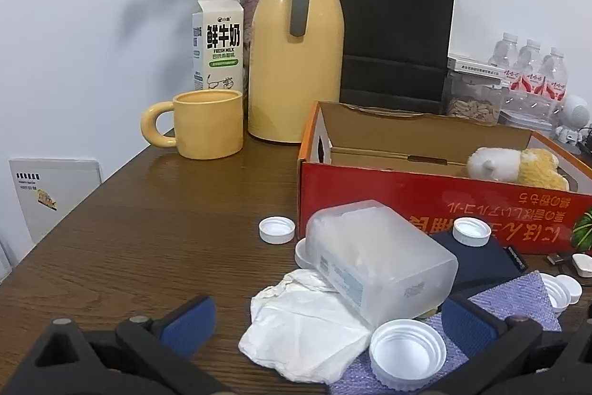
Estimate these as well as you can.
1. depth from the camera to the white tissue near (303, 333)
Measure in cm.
18.6 centimeters
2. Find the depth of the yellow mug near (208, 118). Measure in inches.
16.0 inches
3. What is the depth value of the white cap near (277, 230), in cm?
28.5 centimeters
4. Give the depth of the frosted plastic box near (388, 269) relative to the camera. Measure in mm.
188 millimeters
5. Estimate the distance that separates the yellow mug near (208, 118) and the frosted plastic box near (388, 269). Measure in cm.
31.7 centimeters
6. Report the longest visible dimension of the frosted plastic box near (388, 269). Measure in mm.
90 millimeters
